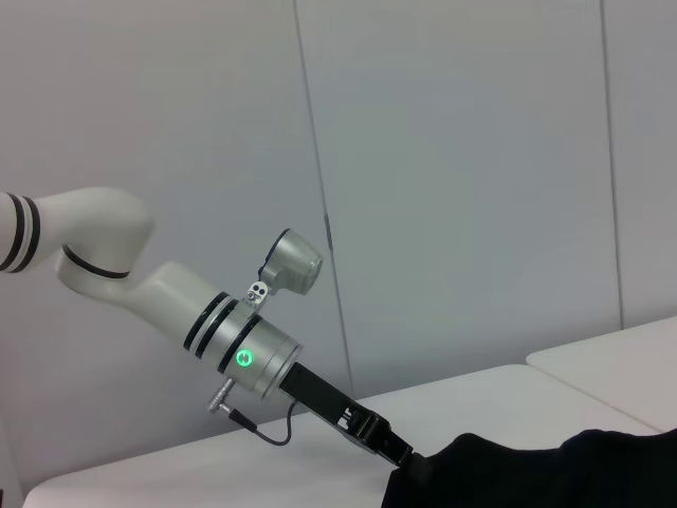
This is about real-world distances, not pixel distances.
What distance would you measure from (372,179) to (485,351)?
0.28 meters

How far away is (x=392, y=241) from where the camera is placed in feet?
2.70

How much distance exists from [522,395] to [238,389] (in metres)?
0.34

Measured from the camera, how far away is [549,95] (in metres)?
0.84

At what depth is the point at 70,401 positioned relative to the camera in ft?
2.46

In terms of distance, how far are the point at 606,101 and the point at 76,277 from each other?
692 mm

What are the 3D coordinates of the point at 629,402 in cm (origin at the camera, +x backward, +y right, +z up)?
(-67.0, 29.5, -15.2)

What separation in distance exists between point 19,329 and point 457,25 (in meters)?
0.62

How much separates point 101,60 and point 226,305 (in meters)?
0.36

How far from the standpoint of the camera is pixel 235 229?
0.77 m

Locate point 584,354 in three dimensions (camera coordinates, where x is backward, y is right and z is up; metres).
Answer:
(-0.821, 0.304, -0.125)

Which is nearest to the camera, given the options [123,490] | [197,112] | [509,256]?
[123,490]

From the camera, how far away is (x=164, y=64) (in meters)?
0.72

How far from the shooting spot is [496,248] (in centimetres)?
85.7

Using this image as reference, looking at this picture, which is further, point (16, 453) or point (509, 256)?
point (509, 256)

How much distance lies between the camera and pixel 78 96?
2.313 feet

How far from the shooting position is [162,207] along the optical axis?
2.452 ft

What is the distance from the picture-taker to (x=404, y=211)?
0.82 metres

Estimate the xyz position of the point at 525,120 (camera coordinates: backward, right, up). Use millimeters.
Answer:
(-835, 233, 176)

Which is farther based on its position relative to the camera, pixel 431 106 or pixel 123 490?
pixel 431 106

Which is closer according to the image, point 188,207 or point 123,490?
point 123,490

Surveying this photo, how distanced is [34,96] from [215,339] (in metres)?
0.38

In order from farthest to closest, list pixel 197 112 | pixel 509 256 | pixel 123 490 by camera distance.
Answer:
pixel 509 256, pixel 197 112, pixel 123 490
